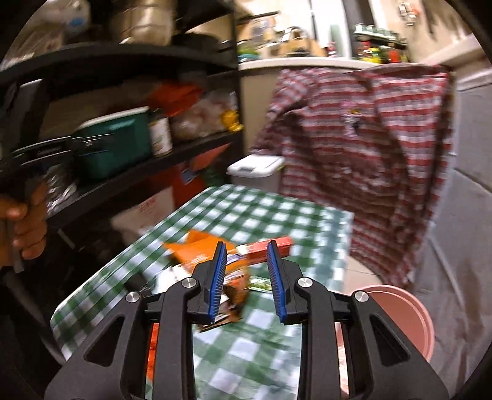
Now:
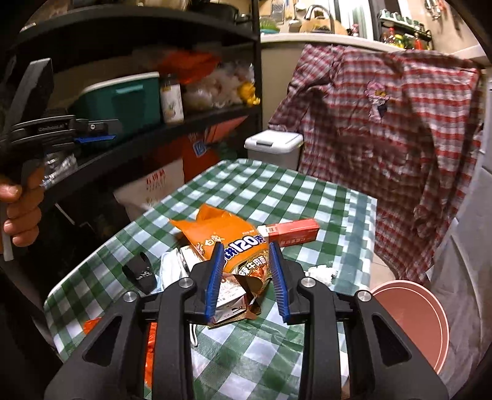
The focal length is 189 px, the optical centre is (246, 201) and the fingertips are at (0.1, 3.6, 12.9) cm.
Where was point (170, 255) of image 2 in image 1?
[164, 273]
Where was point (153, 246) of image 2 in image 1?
[149, 266]
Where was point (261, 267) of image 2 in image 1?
[238, 278]
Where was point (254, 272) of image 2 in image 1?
[232, 282]
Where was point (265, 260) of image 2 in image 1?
[243, 273]
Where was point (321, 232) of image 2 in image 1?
[296, 247]
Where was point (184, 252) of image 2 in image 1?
[176, 270]
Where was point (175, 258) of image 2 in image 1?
[168, 275]
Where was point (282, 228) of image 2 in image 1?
[259, 246]
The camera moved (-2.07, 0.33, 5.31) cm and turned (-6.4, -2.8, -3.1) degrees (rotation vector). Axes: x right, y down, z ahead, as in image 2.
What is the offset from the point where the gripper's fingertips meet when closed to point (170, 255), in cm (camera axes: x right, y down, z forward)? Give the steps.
In image 1: (164, 273)
Lens distortion: too large to triangulate
Depth by eye: about 25.3 cm
Right of the camera: about -11.0 cm
Down from the camera: about 7.9 cm
From the fingertips = (right, down, depth) - fingertips = (-11.0, 7.9, 25.3) - (0.1, 3.6, 12.9) = (-11.1, 4.3, 12.4) cm
Between the fingers? no
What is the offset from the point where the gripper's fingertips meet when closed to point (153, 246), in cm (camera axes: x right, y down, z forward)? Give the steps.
In image 1: (149, 266)
Lens distortion: too large to triangulate
Depth by eye: about 31.4 cm
Right of the camera: about -17.1 cm
Down from the camera: about 8.3 cm
From the fingertips = (right, down, depth) - fingertips = (-17.1, 8.3, 31.4) - (0.1, 3.6, 12.9) = (-17.2, 4.7, 18.5) cm
Between the fingers? no
